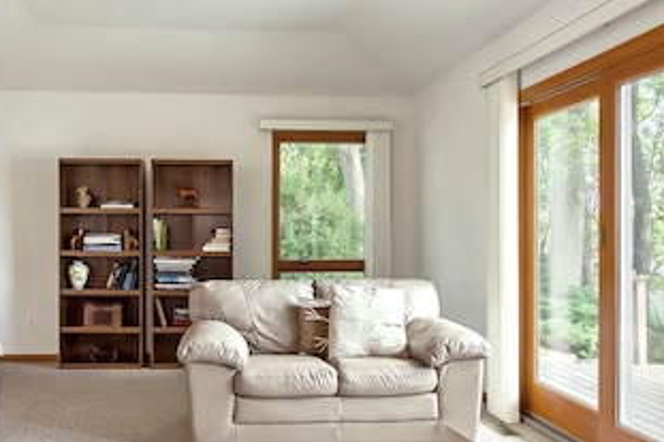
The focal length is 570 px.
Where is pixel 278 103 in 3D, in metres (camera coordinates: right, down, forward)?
(-0.52, -1.03, 5.14)

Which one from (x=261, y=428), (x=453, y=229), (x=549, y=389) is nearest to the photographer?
(x=261, y=428)

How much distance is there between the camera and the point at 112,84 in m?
4.73

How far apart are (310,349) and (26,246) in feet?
9.72

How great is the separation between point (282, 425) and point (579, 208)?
1970 millimetres

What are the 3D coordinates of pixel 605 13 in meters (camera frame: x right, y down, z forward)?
(1.18, -0.91, 2.86)

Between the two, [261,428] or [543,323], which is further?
[543,323]

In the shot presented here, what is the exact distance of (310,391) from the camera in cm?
283

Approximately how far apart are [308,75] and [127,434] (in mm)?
3212

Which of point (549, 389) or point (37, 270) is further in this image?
point (37, 270)

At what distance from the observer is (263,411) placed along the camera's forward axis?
2.79 m

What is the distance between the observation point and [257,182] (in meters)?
5.06

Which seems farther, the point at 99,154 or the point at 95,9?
the point at 99,154

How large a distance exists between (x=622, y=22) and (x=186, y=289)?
3.45m

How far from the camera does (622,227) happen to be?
2962mm

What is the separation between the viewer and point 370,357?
10.4ft

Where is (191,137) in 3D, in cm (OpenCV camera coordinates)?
(-128, -73, 499)

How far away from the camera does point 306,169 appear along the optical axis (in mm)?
5123

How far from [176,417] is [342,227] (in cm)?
237

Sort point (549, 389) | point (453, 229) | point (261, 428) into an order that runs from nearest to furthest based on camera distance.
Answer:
point (261, 428) < point (549, 389) < point (453, 229)

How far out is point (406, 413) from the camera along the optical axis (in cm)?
295

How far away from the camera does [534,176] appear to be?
3.70 meters

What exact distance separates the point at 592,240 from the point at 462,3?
5.05 feet
